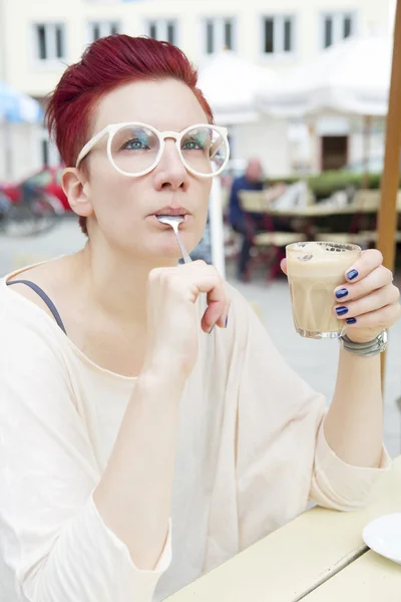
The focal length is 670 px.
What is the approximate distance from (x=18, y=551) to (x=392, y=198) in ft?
6.21

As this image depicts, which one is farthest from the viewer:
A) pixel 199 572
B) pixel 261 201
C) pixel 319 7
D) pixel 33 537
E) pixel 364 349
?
pixel 319 7

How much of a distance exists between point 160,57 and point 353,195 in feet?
30.7

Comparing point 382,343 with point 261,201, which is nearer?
point 382,343

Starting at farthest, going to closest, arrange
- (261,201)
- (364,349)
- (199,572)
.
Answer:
(261,201)
(199,572)
(364,349)

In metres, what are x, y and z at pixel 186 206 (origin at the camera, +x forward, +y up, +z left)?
(1.24, 0.17, 0.02)

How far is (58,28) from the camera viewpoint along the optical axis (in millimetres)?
24828

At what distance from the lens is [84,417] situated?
1328 millimetres

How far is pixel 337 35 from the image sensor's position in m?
24.1

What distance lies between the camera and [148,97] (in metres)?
1.26

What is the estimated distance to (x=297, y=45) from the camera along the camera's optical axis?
24078mm

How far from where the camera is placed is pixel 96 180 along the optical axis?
50.2 inches

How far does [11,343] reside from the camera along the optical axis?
1.20 meters

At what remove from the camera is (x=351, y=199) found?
400 inches

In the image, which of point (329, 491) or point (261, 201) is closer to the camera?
point (329, 491)

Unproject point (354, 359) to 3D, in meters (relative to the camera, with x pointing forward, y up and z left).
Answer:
(1.38, -0.12, -0.32)

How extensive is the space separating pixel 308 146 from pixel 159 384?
1007 inches

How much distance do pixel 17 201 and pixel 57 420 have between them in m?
15.2

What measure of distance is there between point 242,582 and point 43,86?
84.3 feet

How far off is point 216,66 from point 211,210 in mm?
5635

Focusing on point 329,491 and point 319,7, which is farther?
point 319,7

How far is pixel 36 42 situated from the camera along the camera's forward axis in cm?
2483

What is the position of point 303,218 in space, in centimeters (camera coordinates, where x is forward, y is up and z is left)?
(960, 118, -146)
